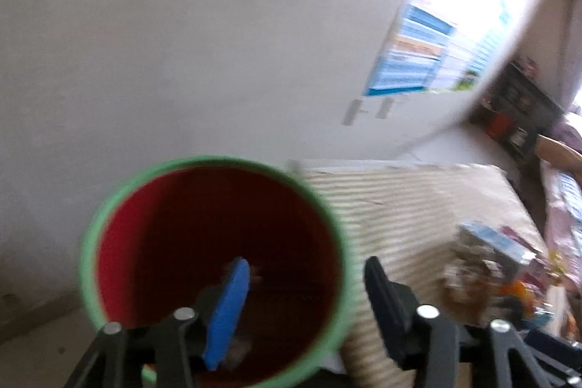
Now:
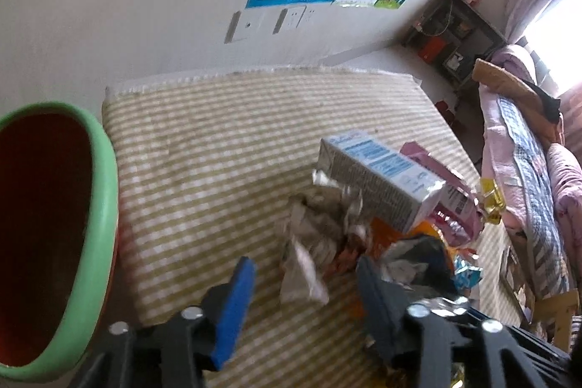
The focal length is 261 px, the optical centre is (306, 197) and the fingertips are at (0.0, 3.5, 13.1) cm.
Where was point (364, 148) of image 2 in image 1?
[483, 231]
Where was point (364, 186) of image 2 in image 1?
[488, 257]
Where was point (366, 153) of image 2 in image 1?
[485, 234]
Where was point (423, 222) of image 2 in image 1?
[517, 281]
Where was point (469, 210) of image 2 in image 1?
[543, 274]
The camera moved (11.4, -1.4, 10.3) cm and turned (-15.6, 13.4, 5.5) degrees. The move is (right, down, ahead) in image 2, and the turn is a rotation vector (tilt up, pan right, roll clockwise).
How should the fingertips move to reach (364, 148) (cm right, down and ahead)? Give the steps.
Match in image 1: (483, 231)
Lens distortion: too large to triangulate
Estimated depth ≈ 22.8 cm
Right of the camera = (x − centre x) × depth / focal length = (364 − 306) × 22.8 / 261 = 5.1 cm
Down from the camera = (y − centre y) × depth / focal length = (148 − 197) × 22.8 / 261 = -4.3 cm
From the fingertips = (right, down, depth) − fingertips = (5.1, -4.3, 22.8) − (0.0, 3.5, 13.1) = (5.1, -7.8, 9.7) cm
Would the fingertips close on that exact spot? no
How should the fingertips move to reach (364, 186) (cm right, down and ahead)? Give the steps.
Match in image 1: (488, 257)
Lens distortion: too large to triangulate
Estimated depth ≈ 21.1 cm
Right of the camera = (x − centre x) × depth / focal length = (364 − 306) × 21.1 / 261 = 4.7 cm
Down from the camera = (y − centre y) × depth / focal length = (186 − 197) × 21.1 / 261 = -0.9 cm
From the fingertips = (right, down, depth) − fingertips = (4.7, -0.9, 21.1) − (0.0, 3.5, 13.1) = (4.7, -4.4, 8.0) cm
Would the fingertips close on that exact spot? no
